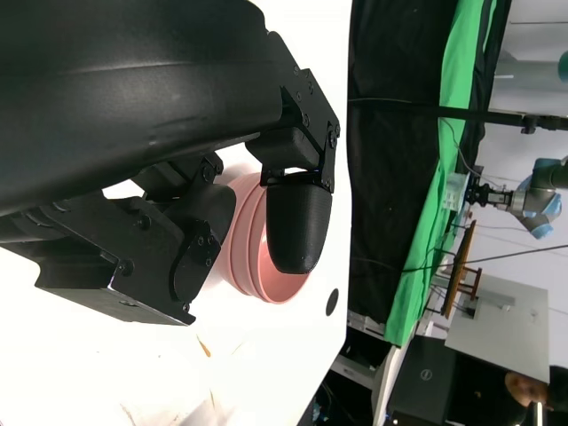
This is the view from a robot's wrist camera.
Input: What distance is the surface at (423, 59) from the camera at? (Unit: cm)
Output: 77.3 cm
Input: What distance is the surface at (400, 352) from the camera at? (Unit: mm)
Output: 1358 mm
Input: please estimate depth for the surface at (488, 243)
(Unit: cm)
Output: 205.5 cm
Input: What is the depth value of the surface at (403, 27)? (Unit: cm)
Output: 76.4 cm
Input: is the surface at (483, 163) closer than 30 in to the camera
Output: nope
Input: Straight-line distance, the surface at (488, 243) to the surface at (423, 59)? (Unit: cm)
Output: 163.8 cm
